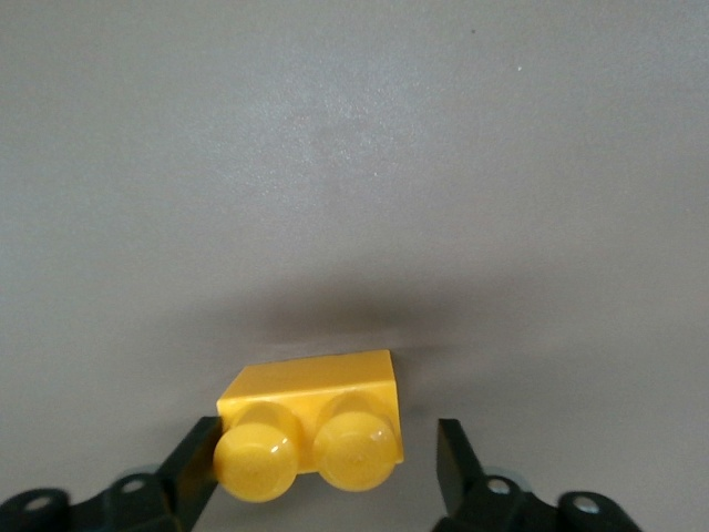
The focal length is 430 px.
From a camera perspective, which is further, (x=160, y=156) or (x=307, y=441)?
(x=160, y=156)

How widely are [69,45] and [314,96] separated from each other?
97 millimetres

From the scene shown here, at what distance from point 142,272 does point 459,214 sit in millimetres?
132

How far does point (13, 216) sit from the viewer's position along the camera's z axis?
172 mm

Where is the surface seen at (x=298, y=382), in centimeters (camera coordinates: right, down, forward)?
(-2.2, 4.1, 15.6)

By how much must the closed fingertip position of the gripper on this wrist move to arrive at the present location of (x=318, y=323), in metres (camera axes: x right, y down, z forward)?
(-0.006, -0.041, 0.015)

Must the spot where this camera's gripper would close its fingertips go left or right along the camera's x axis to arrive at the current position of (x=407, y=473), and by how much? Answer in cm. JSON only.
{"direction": "right", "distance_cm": 3.2}

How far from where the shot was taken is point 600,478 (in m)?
0.189

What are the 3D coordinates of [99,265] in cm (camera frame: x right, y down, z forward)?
(-10.6, -0.2, 17.5)

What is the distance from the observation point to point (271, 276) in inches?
6.94

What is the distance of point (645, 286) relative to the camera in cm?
18.0

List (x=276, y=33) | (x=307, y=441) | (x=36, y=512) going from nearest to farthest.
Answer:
(x=36, y=512)
(x=307, y=441)
(x=276, y=33)

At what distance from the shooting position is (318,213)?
17.4 centimetres

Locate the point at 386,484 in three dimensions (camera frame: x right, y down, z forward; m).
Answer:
(0.012, 0.094, 0.188)

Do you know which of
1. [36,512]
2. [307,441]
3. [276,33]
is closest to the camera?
[36,512]

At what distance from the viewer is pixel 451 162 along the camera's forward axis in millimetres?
172

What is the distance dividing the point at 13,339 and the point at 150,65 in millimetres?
126

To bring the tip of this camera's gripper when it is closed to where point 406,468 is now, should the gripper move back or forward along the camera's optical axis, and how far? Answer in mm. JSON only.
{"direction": "forward", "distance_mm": 23}

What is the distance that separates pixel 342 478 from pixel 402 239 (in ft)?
0.298

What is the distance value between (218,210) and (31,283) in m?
0.084

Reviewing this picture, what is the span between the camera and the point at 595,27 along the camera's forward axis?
16.7cm

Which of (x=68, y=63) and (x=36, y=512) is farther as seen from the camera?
(x=68, y=63)

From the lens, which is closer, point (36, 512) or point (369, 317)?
point (36, 512)

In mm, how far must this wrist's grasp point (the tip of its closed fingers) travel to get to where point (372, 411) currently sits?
32

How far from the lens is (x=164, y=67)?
0.546 feet

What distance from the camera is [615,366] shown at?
0.183 metres

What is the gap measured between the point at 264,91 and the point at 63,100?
0.079 m
